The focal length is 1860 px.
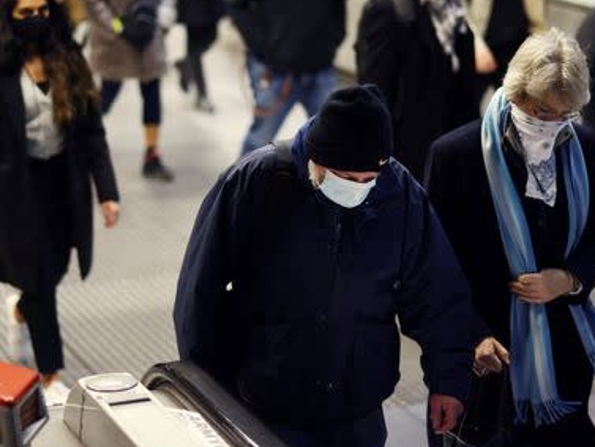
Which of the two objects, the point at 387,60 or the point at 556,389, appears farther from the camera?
the point at 387,60

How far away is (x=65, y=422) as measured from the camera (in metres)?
3.62

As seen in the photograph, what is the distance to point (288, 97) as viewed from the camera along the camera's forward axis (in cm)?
994

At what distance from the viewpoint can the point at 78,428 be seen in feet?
11.7

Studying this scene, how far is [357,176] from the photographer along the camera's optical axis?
4199mm

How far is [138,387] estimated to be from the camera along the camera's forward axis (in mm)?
3494

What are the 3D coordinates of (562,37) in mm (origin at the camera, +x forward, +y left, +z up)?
(4716, -673, 473)

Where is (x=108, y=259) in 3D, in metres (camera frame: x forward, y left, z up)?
(9.42, 0.96, -0.18)

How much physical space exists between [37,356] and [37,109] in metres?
0.96

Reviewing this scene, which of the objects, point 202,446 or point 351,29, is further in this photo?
point 351,29

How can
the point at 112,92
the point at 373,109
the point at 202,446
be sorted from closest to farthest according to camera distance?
the point at 202,446, the point at 373,109, the point at 112,92

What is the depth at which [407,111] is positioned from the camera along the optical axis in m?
7.41

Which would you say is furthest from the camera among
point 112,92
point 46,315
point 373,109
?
point 112,92

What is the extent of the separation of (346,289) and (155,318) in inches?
163

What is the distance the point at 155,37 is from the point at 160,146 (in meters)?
1.32

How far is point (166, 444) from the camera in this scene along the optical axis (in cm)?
320

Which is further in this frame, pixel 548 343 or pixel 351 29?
pixel 351 29

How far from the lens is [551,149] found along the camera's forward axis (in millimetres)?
4728

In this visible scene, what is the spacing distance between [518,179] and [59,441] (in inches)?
66.0

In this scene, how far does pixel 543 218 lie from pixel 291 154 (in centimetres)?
83

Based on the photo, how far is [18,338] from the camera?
24.9 feet

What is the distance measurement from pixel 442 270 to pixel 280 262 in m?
0.40

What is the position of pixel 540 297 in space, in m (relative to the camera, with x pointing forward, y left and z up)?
(4.79, -0.63, -0.19)
